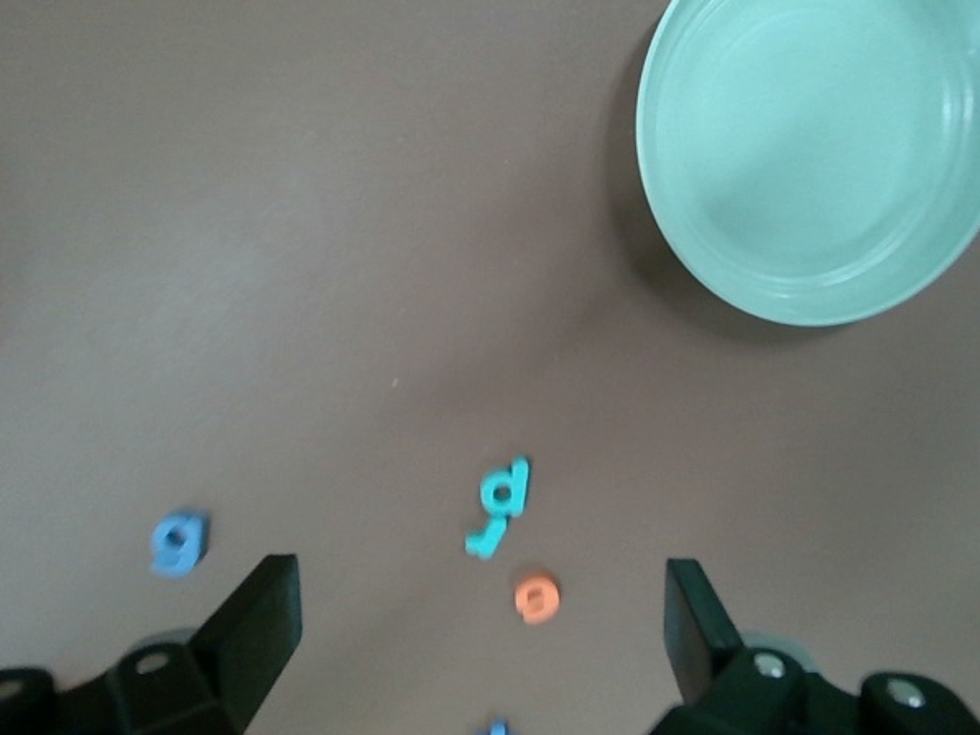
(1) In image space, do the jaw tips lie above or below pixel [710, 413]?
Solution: In the photo, the jaw tips are below pixel [710, 413].
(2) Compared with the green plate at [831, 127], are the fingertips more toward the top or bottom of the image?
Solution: The fingertips are nearer the bottom of the image than the green plate at [831, 127].
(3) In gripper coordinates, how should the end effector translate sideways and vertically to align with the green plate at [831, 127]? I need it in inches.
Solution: You'd move 6.7 inches right and 6.0 inches up.
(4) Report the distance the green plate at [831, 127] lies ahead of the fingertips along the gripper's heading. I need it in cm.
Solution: 18.2 centimeters from the fingertips.
